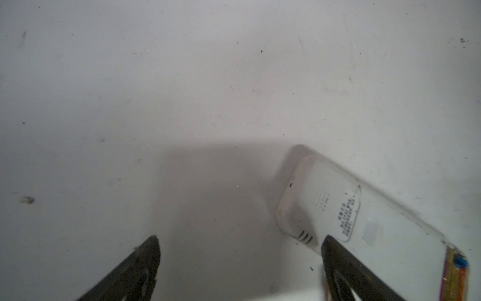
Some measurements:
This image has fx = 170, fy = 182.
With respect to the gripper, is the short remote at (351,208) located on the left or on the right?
right
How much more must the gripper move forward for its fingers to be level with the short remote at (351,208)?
~22 mm
